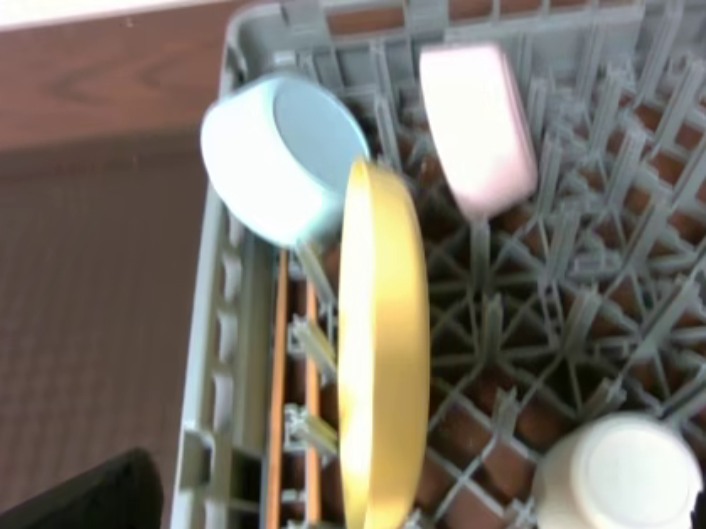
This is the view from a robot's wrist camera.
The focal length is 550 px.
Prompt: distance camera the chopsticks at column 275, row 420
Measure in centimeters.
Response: 35.7 centimeters

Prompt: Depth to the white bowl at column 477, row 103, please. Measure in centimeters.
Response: 32.2 centimeters

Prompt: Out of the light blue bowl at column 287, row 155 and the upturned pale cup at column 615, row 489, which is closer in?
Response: The upturned pale cup

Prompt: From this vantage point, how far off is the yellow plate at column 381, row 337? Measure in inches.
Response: 7.4 inches

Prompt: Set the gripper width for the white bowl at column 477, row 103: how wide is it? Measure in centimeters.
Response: 5.8 centimeters

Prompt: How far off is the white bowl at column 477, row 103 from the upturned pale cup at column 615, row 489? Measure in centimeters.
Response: 22.2 centimeters

